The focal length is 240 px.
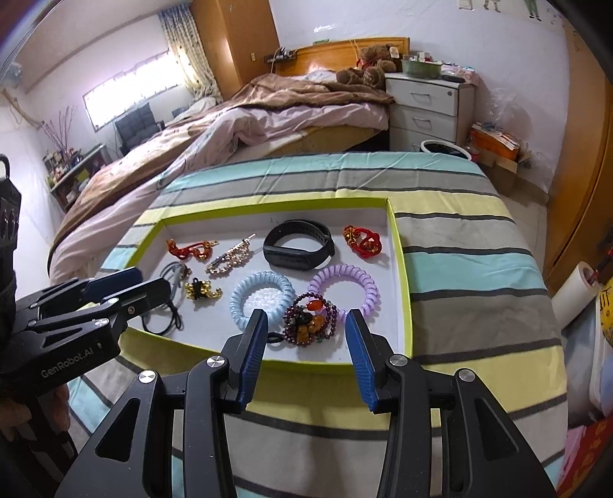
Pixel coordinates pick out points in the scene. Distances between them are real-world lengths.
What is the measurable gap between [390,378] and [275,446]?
0.100 meters

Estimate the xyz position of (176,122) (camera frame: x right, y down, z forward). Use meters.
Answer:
(-1.247, -1.306, 1.767)

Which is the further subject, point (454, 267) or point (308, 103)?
point (308, 103)

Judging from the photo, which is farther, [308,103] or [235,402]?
[308,103]

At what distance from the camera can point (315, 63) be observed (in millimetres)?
1519

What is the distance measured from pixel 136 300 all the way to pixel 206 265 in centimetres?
11.8

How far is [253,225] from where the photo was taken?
253 millimetres

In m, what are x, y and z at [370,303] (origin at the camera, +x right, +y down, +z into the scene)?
(0.048, 0.034, 0.165)

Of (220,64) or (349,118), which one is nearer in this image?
(349,118)

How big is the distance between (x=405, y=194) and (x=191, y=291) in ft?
0.842

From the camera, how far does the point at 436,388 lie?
65mm

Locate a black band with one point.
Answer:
[299, 245]

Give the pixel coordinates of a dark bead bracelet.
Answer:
[312,321]

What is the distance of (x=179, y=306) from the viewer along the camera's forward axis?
0.665 ft

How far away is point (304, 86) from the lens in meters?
1.098

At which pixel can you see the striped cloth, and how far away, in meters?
(459, 268), 0.175 meters

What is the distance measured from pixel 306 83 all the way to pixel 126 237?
4.717ft

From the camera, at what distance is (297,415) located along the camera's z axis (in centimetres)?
12.7

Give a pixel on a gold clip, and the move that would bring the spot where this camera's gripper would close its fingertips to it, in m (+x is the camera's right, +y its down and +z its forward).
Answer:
(201,290), offset (-0.093, -0.006, 0.066)

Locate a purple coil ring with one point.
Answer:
(345, 285)

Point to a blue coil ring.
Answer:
(260, 297)

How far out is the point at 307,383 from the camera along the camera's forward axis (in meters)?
0.141

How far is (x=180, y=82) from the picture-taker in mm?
1938
